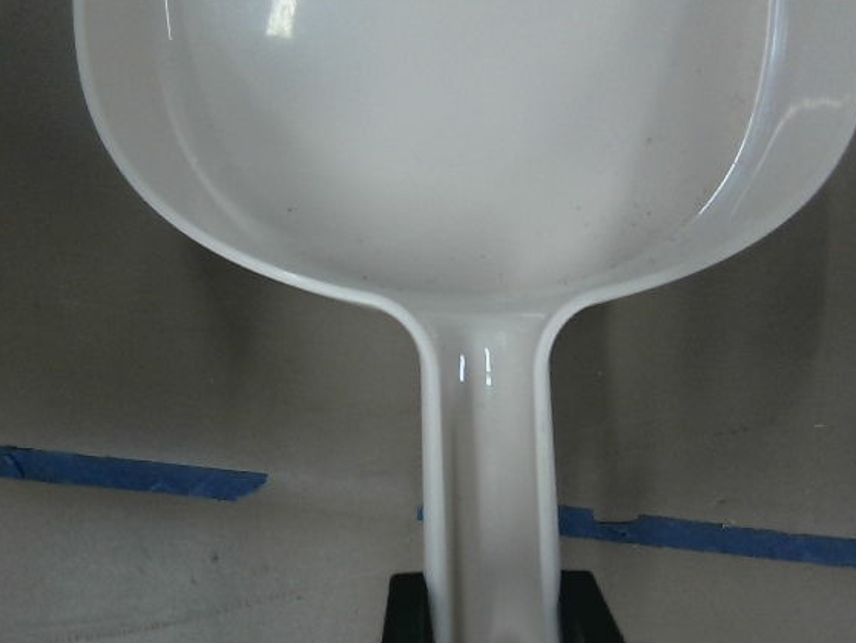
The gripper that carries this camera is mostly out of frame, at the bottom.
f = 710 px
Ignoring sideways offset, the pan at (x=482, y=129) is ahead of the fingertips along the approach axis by 89 millimeters.
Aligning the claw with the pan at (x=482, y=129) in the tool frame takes 3 millimeters to the right and 124 millimeters up.
